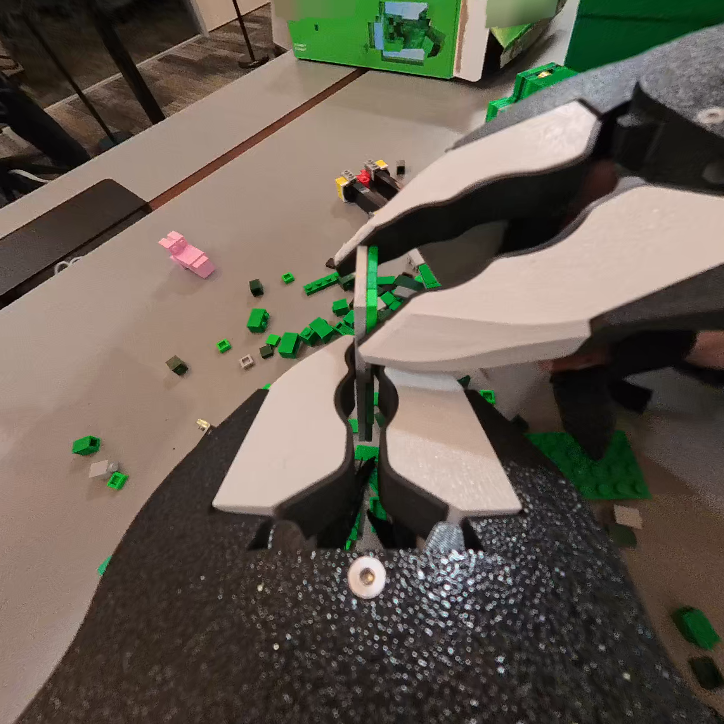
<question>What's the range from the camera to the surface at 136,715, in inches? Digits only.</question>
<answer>1.5</answer>
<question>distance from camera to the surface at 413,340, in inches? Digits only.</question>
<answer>3.3</answer>
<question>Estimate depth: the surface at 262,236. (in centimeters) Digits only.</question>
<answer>28.0</answer>
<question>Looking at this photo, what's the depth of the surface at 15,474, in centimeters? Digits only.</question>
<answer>19.5</answer>
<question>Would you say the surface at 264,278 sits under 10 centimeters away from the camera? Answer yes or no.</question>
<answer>No</answer>
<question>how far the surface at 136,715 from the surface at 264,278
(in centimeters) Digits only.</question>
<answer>24.9</answer>
